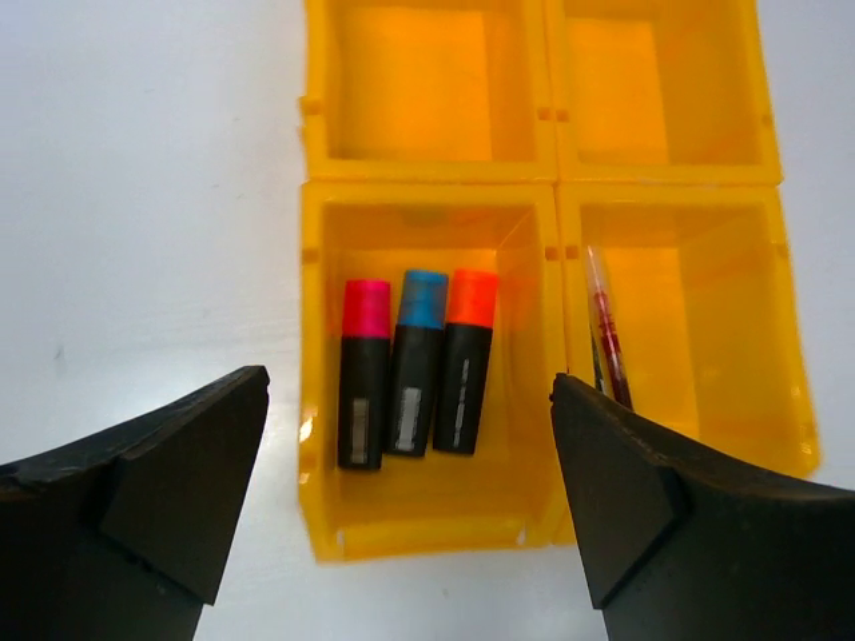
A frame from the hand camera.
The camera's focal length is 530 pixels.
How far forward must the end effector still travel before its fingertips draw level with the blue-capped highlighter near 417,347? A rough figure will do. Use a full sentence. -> Only counting the approach direction, the blue-capped highlighter near 417,347 is forward of the fingertip plane by 9 cm.
